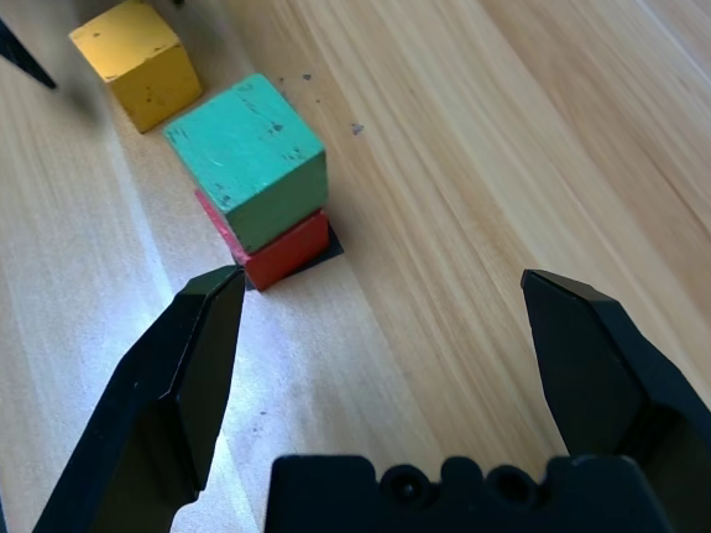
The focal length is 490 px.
the green block seen at 252,155 width across (centimetres): 4
shallower of the green block seen at 252,155 and the yellow block seen at 129,43: green block
